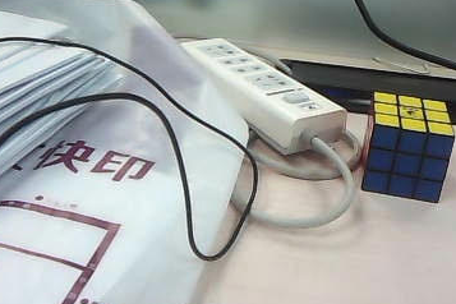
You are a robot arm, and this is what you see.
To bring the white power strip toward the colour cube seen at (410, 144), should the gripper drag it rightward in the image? Yes
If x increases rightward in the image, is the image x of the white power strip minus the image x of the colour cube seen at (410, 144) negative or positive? Negative
